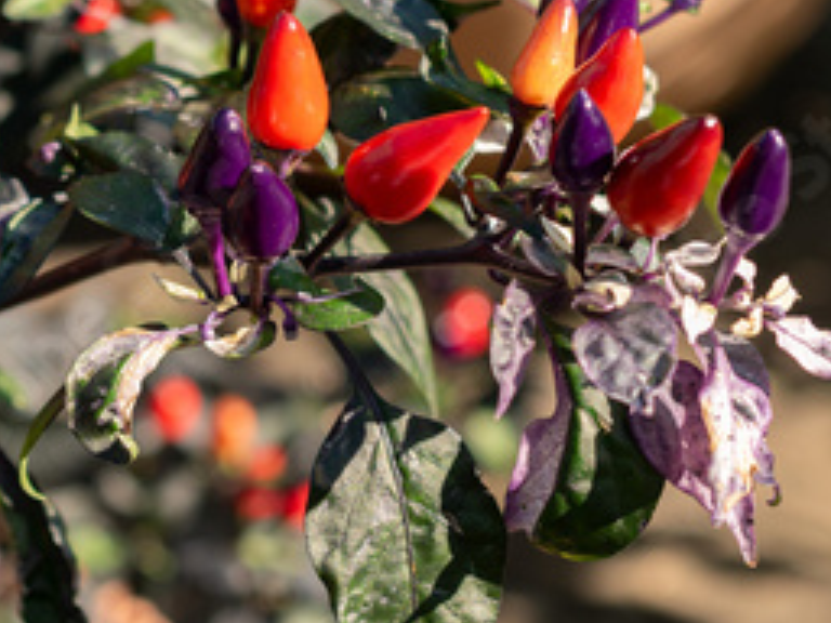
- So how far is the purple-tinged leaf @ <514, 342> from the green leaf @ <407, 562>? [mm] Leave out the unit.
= 34
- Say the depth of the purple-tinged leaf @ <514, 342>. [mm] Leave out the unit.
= 321
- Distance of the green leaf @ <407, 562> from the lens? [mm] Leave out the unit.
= 322
